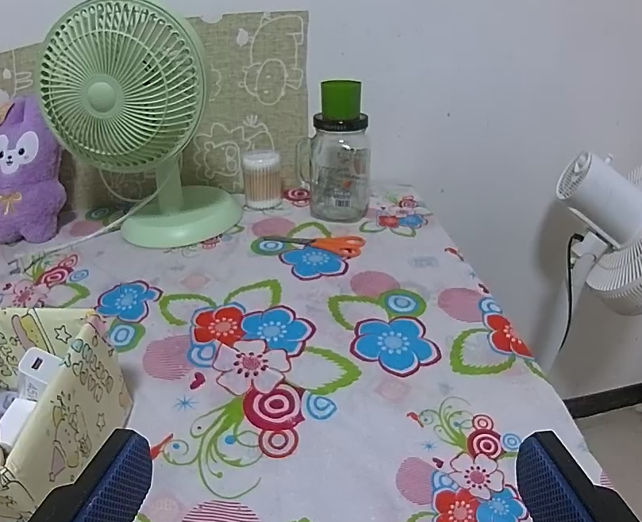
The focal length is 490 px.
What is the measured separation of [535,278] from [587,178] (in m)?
0.32

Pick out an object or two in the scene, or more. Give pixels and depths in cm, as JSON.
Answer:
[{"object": "yellow cartoon-print fabric box", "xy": [59, 417], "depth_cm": 25.2}, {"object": "white charger block", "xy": [36, 374], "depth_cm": 30.2}, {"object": "white floor fan", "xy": [639, 235], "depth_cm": 66.6}]

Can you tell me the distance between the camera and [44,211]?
0.64 m

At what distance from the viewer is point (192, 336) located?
1.478 feet

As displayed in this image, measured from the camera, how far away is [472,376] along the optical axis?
39.8 cm

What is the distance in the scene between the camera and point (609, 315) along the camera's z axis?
103.0 centimetres

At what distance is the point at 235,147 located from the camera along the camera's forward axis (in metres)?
0.75

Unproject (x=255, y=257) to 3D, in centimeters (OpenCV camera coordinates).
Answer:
(-7.9, -0.5, 58.4)

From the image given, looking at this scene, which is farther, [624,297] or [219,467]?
[624,297]

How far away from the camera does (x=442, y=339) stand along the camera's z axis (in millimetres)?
444

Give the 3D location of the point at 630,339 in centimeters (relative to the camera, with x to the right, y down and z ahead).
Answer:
(80.8, 18.9, 108.0)

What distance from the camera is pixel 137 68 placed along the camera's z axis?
0.46 meters

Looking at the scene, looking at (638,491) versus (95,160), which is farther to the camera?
(638,491)

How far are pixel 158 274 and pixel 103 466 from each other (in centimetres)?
48.8

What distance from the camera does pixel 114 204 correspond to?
753 mm

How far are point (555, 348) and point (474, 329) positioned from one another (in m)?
0.73

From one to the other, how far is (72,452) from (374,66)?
655 millimetres

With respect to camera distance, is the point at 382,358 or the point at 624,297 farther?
the point at 624,297
